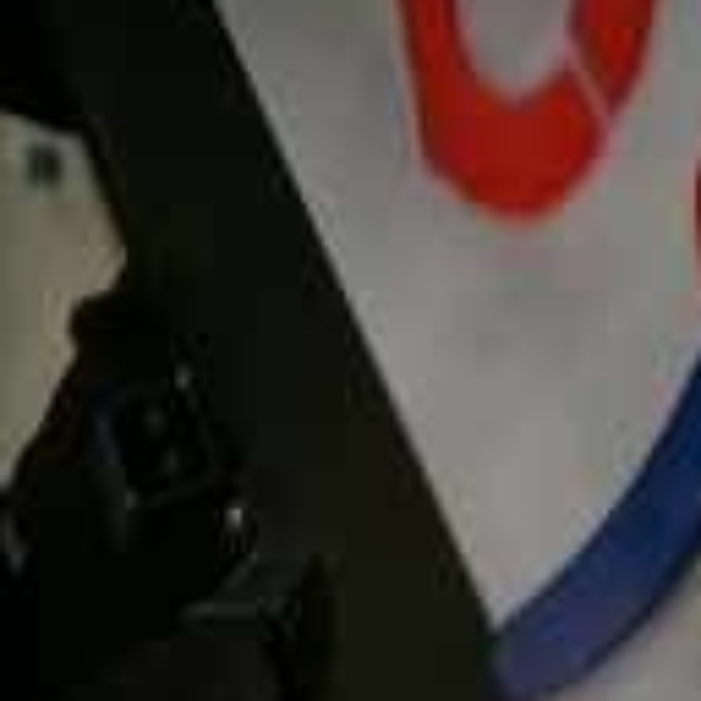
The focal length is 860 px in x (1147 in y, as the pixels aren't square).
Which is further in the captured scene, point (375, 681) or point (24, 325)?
point (24, 325)

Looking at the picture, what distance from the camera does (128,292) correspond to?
0.452m

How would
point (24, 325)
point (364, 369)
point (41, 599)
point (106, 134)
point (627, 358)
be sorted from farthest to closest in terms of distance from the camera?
1. point (24, 325)
2. point (41, 599)
3. point (106, 134)
4. point (364, 369)
5. point (627, 358)

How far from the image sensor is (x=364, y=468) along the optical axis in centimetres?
34.7

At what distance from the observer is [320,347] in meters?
0.363

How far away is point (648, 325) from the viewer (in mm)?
256

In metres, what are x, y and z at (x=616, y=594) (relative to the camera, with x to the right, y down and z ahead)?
(0.083, 0.057, 0.259)

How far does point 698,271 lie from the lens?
0.244 metres

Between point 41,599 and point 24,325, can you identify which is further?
point 24,325

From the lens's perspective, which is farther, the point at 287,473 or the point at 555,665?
the point at 287,473

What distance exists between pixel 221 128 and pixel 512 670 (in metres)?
0.222

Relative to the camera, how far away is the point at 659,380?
0.833 feet

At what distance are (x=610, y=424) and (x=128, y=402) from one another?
22.6cm

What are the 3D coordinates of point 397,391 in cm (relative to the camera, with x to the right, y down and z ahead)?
(1.8, 1.2, 33.2)

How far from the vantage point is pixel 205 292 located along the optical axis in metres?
0.415

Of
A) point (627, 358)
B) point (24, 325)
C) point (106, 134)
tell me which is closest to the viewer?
point (627, 358)

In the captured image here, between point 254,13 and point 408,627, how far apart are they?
202 mm

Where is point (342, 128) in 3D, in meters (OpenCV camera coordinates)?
(-0.002, -0.064, 0.347)

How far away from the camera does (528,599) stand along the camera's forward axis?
11.49 inches

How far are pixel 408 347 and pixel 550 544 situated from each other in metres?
0.080

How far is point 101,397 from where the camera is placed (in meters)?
0.466

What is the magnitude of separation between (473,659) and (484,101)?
14.9 cm

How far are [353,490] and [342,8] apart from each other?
14.1 centimetres
